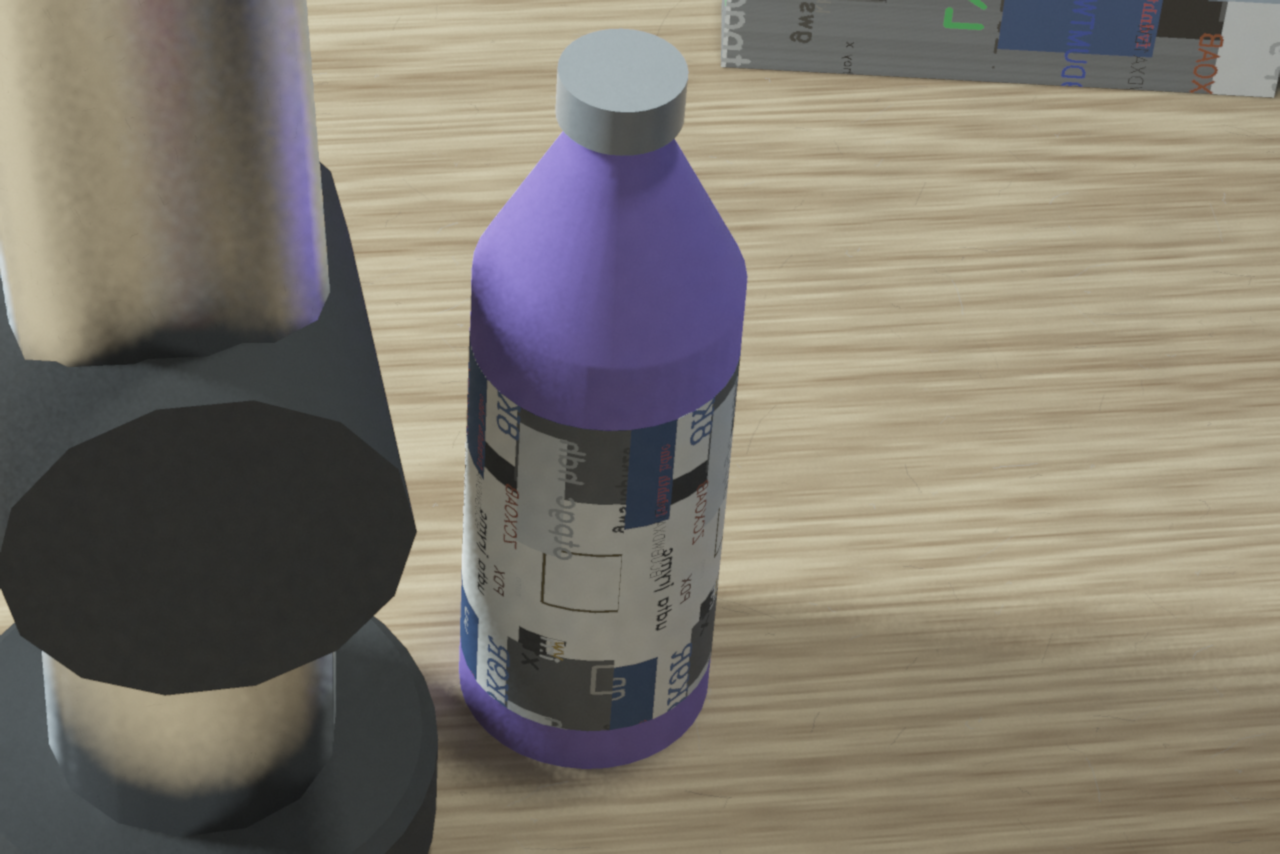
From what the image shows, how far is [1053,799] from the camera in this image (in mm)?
1022

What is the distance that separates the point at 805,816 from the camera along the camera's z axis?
1013mm

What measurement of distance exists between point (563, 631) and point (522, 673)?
0.075 ft

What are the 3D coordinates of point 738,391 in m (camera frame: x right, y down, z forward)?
(0.028, -0.010, 1.125)

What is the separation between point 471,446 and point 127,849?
0.129 meters

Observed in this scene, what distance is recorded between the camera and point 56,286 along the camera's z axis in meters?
0.832

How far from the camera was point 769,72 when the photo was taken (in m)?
1.228

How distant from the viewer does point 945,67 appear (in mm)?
1226

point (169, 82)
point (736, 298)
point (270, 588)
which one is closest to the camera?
point (169, 82)

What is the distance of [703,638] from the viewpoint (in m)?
1.012

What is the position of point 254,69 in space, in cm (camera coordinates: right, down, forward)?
(-7.8, -7.3, 80.0)

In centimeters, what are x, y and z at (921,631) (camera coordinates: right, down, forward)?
(7.6, 5.5, 106.2)

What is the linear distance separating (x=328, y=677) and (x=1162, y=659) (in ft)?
0.793

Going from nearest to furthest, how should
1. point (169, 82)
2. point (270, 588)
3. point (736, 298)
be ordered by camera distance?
1. point (169, 82)
2. point (270, 588)
3. point (736, 298)

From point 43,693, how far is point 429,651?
11.3 centimetres

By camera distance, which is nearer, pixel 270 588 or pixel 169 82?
pixel 169 82

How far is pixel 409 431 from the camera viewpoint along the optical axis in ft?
3.629

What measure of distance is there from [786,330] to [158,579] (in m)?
0.321

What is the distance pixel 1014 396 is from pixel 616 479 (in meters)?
0.217

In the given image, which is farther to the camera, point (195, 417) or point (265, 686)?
point (265, 686)

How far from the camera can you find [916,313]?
45.38 inches

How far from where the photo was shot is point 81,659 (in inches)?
34.62
